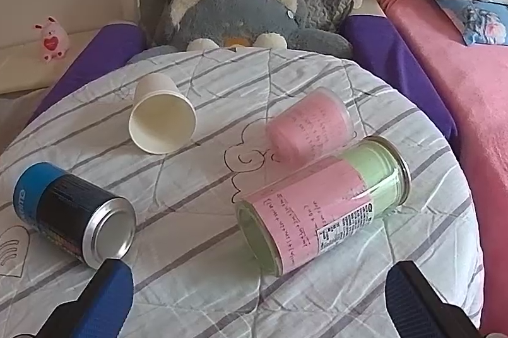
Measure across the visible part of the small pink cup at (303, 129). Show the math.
Real span: about 8.4 cm
Edge pixels: (270, 145), (347, 110)
Apparent span = sqrt((347 - 270)^2 + (145 - 110)^2) = 85 px
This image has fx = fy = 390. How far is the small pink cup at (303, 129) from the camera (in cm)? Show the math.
Distance = focal length * real span / apparent span = 390 * 8.4 / 85 = 38.5 cm
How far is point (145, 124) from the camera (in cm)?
41.4
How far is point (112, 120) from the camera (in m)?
0.490
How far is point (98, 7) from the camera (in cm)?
136.7
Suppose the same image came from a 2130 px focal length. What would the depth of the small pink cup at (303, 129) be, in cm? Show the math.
Distance = focal length * real span / apparent span = 2130 * 8.4 / 85 = 210.5 cm
